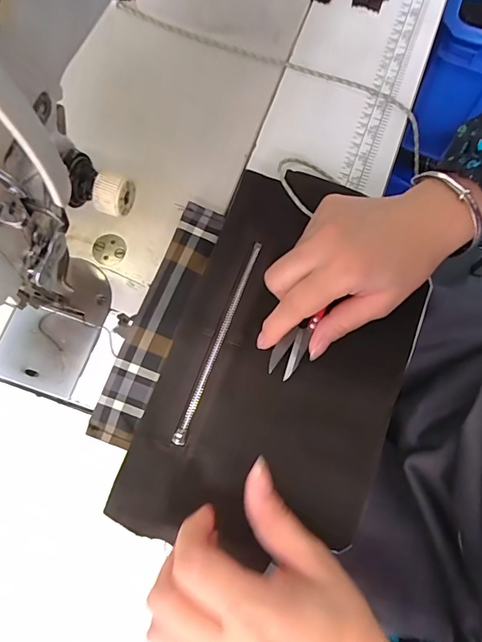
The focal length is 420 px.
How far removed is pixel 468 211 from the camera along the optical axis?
278 mm

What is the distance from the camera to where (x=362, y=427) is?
0.965 feet

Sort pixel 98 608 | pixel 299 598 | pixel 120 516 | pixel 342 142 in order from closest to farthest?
pixel 299 598 → pixel 120 516 → pixel 342 142 → pixel 98 608

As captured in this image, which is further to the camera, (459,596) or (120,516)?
(459,596)

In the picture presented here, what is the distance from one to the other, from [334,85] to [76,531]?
0.511 metres

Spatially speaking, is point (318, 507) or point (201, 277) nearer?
point (318, 507)

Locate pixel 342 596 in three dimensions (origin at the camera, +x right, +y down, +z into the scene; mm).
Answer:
(53, 144, 205)

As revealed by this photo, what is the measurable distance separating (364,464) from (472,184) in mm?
201

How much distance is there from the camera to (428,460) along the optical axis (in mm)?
381

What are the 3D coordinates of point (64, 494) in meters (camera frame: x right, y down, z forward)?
(-0.199, 0.198, 0.473)

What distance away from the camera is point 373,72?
1.231 feet

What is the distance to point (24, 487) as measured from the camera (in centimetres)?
45.8

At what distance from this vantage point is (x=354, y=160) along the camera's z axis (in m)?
0.352

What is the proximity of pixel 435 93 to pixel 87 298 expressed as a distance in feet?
1.654

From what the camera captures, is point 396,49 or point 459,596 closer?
point 459,596

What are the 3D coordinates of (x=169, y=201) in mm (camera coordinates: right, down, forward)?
(-54, -90, 338)

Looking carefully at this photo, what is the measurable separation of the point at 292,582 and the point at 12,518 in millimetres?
365

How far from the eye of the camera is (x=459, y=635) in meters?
0.349

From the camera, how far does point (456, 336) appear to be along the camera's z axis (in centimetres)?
45.5

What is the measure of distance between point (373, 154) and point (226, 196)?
0.127 m

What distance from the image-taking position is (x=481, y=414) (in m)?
0.337

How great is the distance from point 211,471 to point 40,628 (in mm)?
290

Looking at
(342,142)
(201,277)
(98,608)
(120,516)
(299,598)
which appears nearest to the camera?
(299,598)
